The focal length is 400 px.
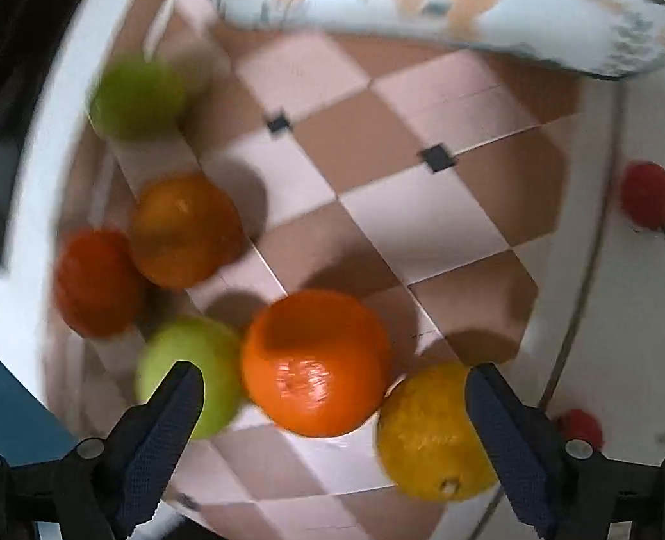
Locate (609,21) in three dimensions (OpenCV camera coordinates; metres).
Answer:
(0.139, -0.123, 0.132)

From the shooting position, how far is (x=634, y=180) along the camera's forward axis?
12.8 cm

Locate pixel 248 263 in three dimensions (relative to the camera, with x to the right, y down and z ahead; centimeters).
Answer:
(-4.3, -0.3, 19.7)

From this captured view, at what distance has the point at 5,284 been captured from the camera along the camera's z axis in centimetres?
27.4

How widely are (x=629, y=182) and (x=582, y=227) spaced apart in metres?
0.031

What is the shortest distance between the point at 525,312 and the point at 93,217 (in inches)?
10.34

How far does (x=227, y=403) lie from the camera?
0.533 ft

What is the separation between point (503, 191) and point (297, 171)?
97 mm

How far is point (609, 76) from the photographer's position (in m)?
0.120

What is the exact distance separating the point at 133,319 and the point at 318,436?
12.1 centimetres

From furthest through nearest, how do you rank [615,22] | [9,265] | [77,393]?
1. [9,265]
2. [77,393]
3. [615,22]

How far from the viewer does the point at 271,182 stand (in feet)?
0.633

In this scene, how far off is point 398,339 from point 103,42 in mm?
302

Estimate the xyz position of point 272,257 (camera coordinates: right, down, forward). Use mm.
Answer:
(-29, -6, 193)

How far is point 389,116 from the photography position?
175mm

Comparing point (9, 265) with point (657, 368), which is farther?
point (9, 265)

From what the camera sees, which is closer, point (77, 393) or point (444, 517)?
point (444, 517)

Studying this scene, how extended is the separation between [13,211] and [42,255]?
7.2 cm

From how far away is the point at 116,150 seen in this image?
0.738ft

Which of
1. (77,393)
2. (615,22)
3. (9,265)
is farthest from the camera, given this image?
(9,265)

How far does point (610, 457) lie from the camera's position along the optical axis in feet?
0.477

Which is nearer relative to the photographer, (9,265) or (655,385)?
(655,385)

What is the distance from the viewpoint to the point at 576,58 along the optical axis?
0.132 meters
